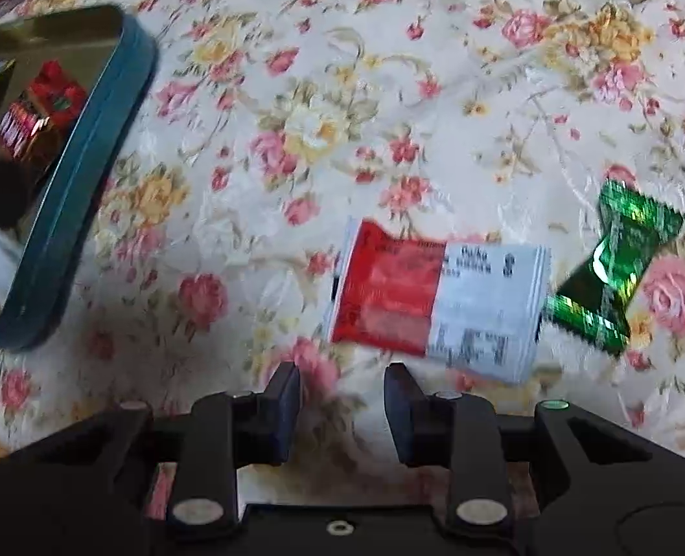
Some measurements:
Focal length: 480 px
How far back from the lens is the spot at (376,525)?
5.8 centimetres
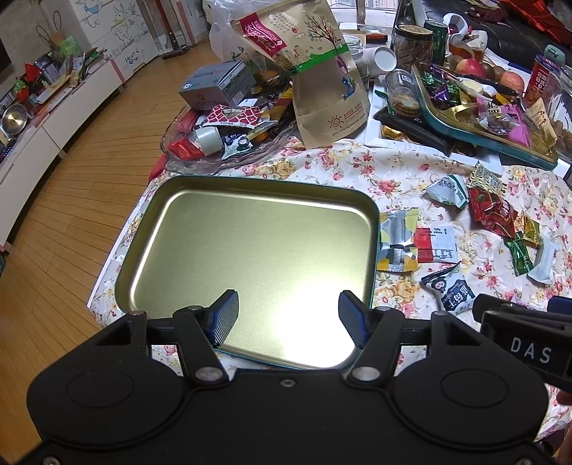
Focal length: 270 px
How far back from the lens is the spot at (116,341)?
7.2 centimetres
